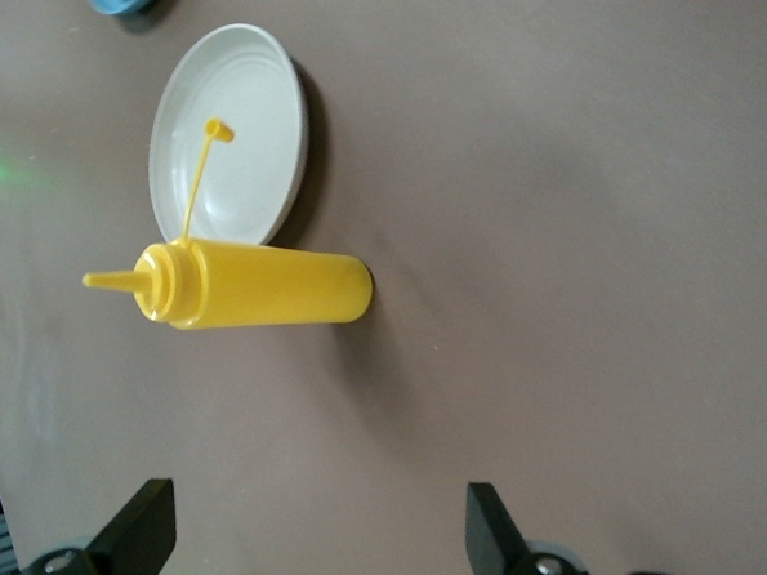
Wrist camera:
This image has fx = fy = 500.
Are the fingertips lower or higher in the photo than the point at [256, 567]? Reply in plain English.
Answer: The fingertips are higher in the photo.
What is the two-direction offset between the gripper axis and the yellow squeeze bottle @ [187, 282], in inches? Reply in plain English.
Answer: Aligning the claw with the yellow squeeze bottle @ [187, 282] in the tool frame takes 2.8 inches to the left and 2.5 inches up.
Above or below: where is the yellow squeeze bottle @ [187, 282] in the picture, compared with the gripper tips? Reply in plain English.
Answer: In the picture, the yellow squeeze bottle @ [187, 282] is above the gripper tips.
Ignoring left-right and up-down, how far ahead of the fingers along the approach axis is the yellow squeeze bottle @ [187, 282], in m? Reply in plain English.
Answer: Counting only the direction the gripper points, the yellow squeeze bottle @ [187, 282] is ahead of the jaw tips by 0.084 metres.
